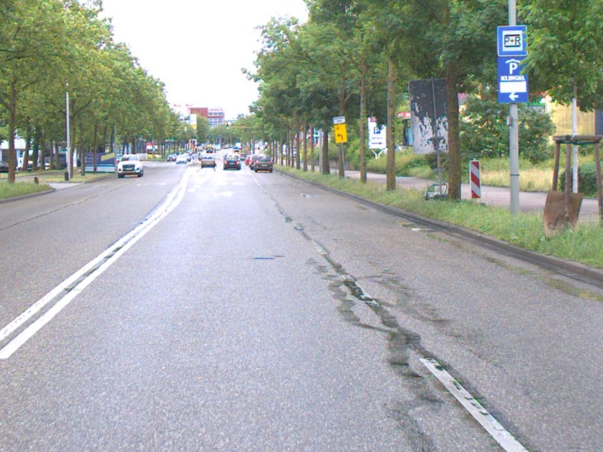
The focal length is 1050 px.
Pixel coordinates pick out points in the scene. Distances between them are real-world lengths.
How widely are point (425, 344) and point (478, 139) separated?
47416mm

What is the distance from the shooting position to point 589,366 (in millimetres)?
8051

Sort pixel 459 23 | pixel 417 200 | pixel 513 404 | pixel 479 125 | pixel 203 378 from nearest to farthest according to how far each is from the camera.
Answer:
pixel 513 404 → pixel 203 378 → pixel 459 23 → pixel 417 200 → pixel 479 125

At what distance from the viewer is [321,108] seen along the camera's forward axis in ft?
203

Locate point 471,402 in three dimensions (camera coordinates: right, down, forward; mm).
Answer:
(1069, 1056, 6791)

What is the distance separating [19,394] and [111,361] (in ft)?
4.14

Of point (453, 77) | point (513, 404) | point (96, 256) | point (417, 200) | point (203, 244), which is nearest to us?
point (513, 404)

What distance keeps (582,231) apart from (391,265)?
3.39m

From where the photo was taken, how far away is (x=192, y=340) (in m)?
8.90

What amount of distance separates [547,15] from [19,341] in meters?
11.4

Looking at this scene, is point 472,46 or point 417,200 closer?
point 472,46

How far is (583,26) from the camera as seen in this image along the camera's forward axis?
17.9m

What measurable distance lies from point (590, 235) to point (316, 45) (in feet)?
120

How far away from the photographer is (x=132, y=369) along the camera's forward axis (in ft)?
25.1

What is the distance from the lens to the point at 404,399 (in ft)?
22.7

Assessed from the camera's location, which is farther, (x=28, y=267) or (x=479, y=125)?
(x=479, y=125)

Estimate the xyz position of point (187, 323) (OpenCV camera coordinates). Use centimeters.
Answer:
(-105, 86, 980)

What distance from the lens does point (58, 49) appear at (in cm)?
4280

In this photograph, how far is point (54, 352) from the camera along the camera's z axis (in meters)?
8.18

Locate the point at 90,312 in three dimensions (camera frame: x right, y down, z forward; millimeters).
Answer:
(-2064, 805, 10300)

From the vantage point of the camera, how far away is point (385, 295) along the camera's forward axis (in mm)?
11978

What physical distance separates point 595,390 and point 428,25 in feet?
64.5

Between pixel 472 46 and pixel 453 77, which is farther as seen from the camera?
pixel 453 77
